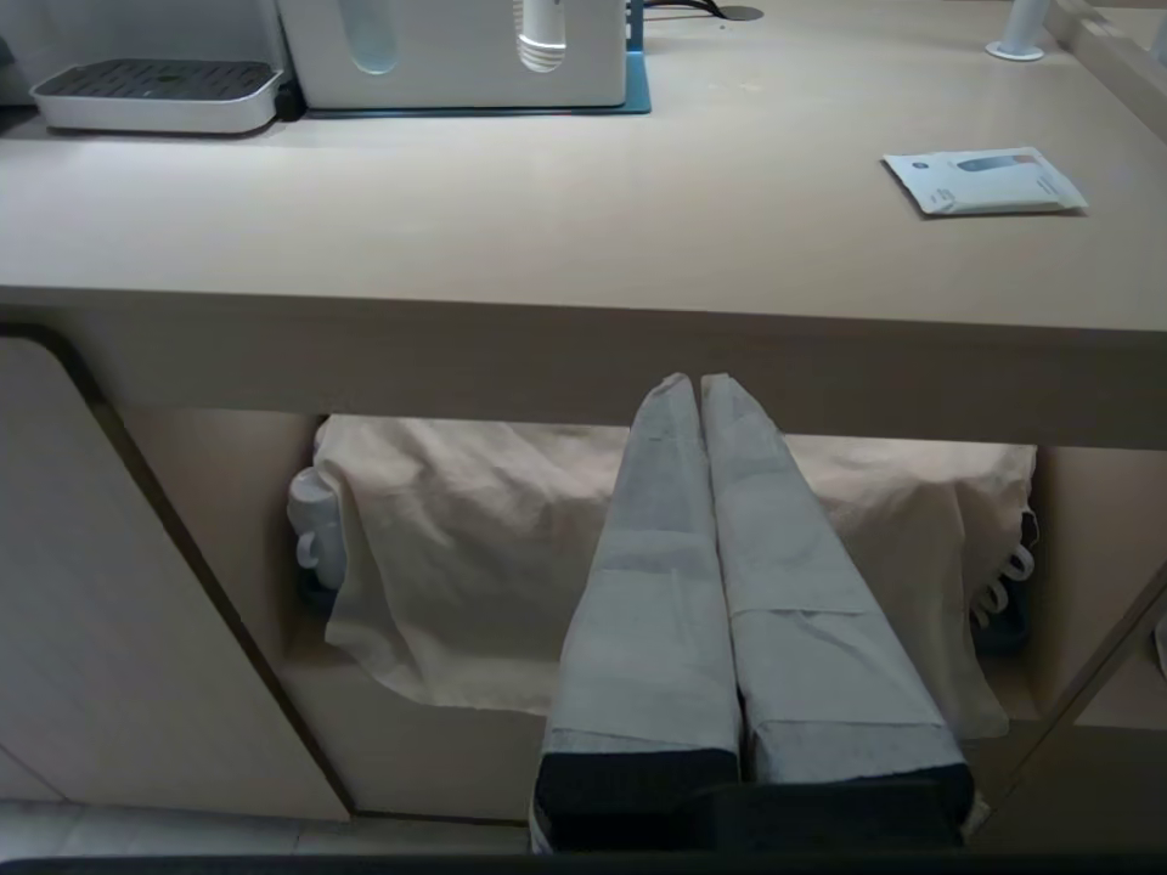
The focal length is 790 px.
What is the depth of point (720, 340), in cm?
48.1
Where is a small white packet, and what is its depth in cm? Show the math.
Location: (999, 180)
Endpoints: (906, 187), (1066, 177)
Apparent size = sqrt((1066 - 906)^2 + (187 - 177)^2) = 160 px
Real size ≈ 12.1 cm
Distance = focal length * real size / apparent size = 790 * 12.1 / 160 = 59.7 cm
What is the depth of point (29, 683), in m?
0.88
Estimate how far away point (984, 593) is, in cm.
82.7
